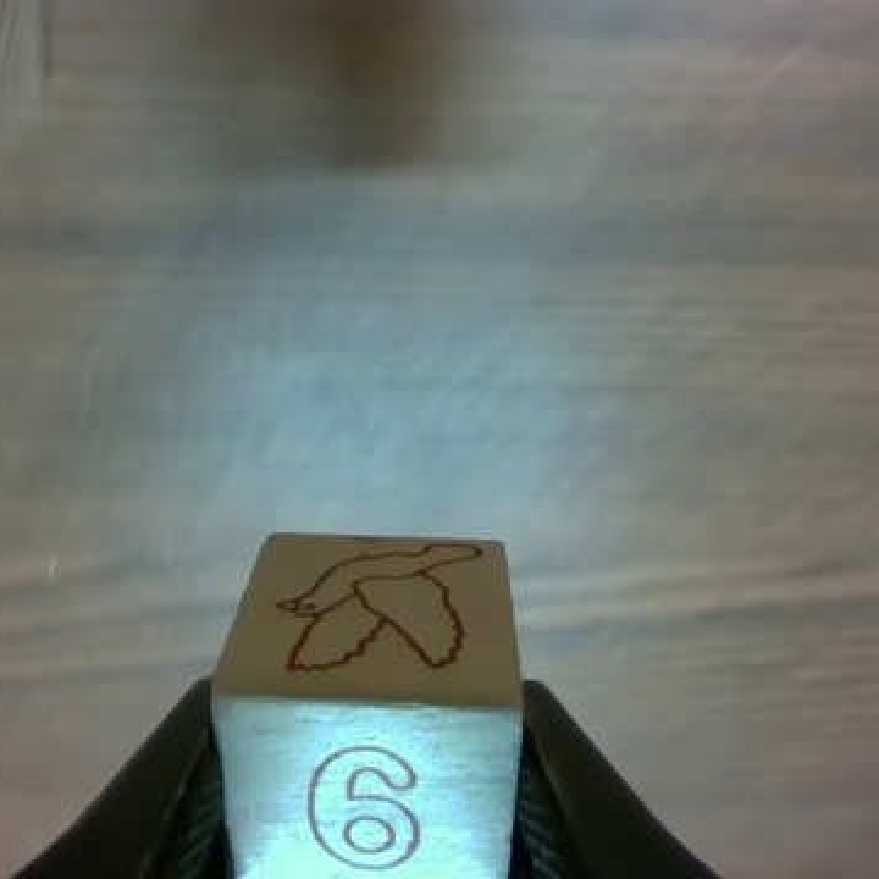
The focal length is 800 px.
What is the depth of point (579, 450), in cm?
17.9
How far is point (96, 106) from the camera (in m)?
0.137
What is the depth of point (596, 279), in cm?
15.4
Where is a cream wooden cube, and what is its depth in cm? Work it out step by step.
Position in the image: (365, 687)
Opposite edges: (213, 706), (521, 706)
Span in the image = 521 - 213 = 308 px
True span ≈ 2.9 cm
Depth = focal length × true span / span in the image = 800 × 2.9 / 308 = 7.5 cm
